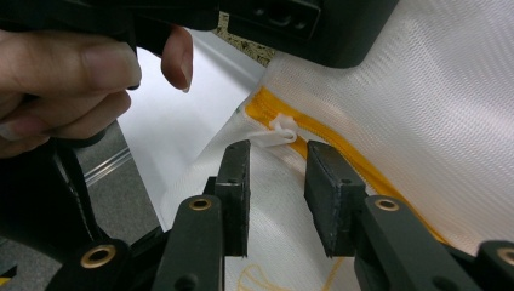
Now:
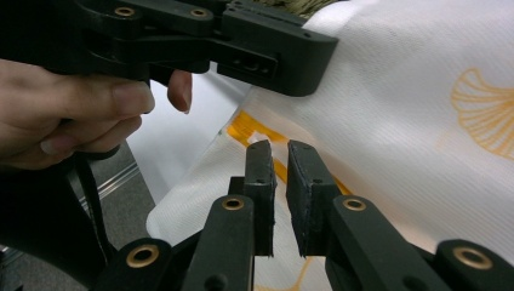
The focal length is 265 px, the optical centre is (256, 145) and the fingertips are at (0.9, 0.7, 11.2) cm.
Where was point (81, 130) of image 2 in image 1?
[51, 110]
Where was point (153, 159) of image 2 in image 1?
[147, 147]
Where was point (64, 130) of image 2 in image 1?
[29, 109]
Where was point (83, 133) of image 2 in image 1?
[53, 115]
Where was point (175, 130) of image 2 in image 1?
[172, 113]
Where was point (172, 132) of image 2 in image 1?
[170, 117]
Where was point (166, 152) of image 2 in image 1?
[162, 140]
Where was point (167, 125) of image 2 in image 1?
[163, 107]
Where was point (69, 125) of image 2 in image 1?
[36, 103]
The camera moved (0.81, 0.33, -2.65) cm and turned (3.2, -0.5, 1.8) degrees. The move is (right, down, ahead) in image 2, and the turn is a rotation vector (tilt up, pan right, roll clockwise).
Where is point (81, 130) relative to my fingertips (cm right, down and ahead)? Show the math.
Match in image 1: (51, 110)
Lens distortion: small
Without the rotation = (51, 110) rotated by (-3.2, 0.5, -1.8) degrees = (55, 131)
Shift in x = 55 - 81 = -26 px
Pixels from centre = 55 - 256 = -201 px
Depth = (focal length * move right - pixels from centre * move ahead) / shift = (265 * 0.81 - (-201) * (-2.65)) / (-26) = (214.65 - 532.65) / (-26) = -318 / (-26) = 12.2 cm
Right of the camera = (x - centre x) * depth / focal length = (81 - 256) * 12.2 / 265 = -8.1 cm
Down from the camera = (y - centre y) * depth / focal length = (130 - 145) * 12.2 / 265 = -0.7 cm
From the fingertips = (right, down, depth) - fingertips = (-8.1, -0.7, 12.2) - (0.9, 0.7, 11.2) = (-9.0, -1.4, 1.0) cm
Between the fingers? no
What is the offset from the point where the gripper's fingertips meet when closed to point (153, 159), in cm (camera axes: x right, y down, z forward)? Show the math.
Match in image 1: (147, 147)
Lens distortion: small
Without the rotation = (147, 147) rotated by (-3.2, 0.5, -1.8) degrees = (150, 165)
Shift in y = 165 - 159 = 6 px, too small to triangulate
Estimated depth ≈ 22.0 cm
Right of the camera = (x - centre x) * depth / focal length = (153 - 256) * 22.0 / 265 = -8.6 cm
Down from the camera = (y - centre y) * depth / focal length = (159 - 145) * 22.0 / 265 = 1.2 cm
From the fingertips = (right, down, depth) - fingertips = (-8.6, 1.2, 22.0) - (0.9, 0.7, 11.2) = (-9.5, 0.5, 10.8) cm
Between the fingers? no
